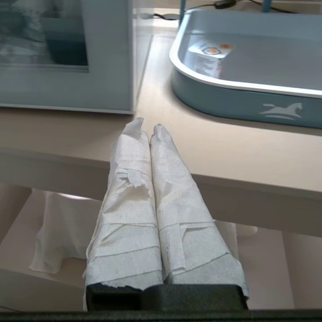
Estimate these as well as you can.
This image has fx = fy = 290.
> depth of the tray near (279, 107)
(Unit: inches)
Looks like 18.1 inches.
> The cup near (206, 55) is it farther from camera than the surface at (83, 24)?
yes
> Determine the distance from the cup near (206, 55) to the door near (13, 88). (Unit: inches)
Straight line: 12.5 inches.
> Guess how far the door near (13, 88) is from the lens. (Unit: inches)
Around 17.3 inches.
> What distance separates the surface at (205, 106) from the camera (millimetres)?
Roughly 485 millimetres.
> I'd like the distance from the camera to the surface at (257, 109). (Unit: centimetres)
It's 46.8 centimetres away.
